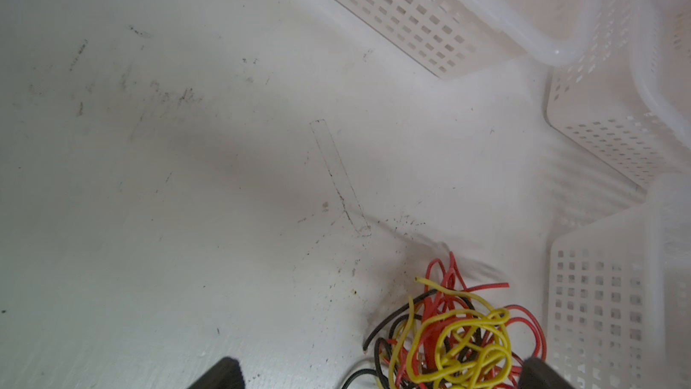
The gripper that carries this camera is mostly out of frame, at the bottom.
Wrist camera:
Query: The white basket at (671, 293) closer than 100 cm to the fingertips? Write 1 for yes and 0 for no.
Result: 1
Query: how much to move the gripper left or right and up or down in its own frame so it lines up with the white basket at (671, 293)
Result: right by 35.4 cm, then down by 14.9 cm
